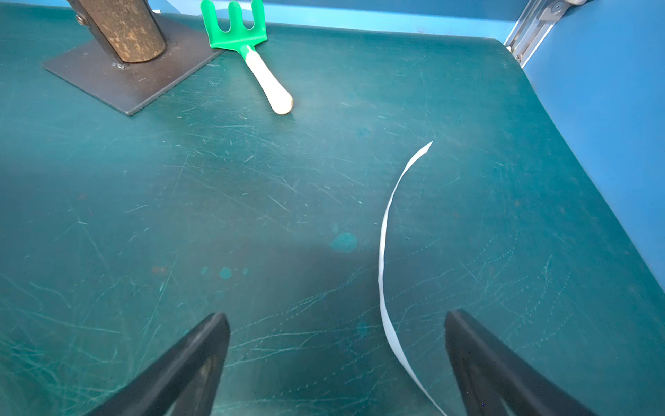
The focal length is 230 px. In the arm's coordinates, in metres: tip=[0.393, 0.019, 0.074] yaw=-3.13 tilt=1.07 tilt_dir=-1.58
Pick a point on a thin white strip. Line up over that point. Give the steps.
Thin white strip: at (389, 328)
Where the gripper would land: (335, 344)
Error right in the picture ≈ 0.035 m
Error up in the picture ≈ 0.010 m
Picture right, in the arm's axes = (cos(yaw), sin(yaw)) = (cos(-3.13), sin(-3.13)) = (-1.000, -0.012)
Picture up, in the arm's axes = (-sin(yaw), cos(yaw)) = (0.012, -1.000)
Move = error right × picture right + error up × picture up = 0.035 × (-1.000, -0.012) + 0.010 × (0.012, -1.000) = (-0.035, -0.010) m
Target = tip + move = (0.393, 0.019) + (-0.035, -0.010) = (0.358, 0.009) m
Distance to move = √((-0.035)² + (-0.010)²) = 0.036 m
Lined up before the move (within 0.02 m)? 0.036 ≥ 0.02, so no
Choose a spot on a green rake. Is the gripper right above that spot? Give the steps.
Green rake: at (241, 38)
Where the gripper would land: (335, 344)
Error right in the picture ≈ -0.125 m
Error up in the picture ≈ 0.316 m
Picture right, in the arm's axes = (cos(yaw), sin(yaw)) = (cos(-3.13), sin(-3.13)) = (-1.000, -0.012)
Picture up, in the arm's axes = (-sin(yaw), cos(yaw)) = (0.012, -1.000)
Move = error right × picture right + error up × picture up = -0.125 × (-1.000, -0.012) + 0.316 × (0.012, -1.000) = (0.129, -0.315) m
Target = tip + move = (0.393, 0.019) + (0.129, -0.315) = (0.522, -0.296) m
Distance to move = √(0.129² + (-0.315)²) = 0.340 m
Lined up (within 0.02 m)? 0.340 ≥ 0.02, so no
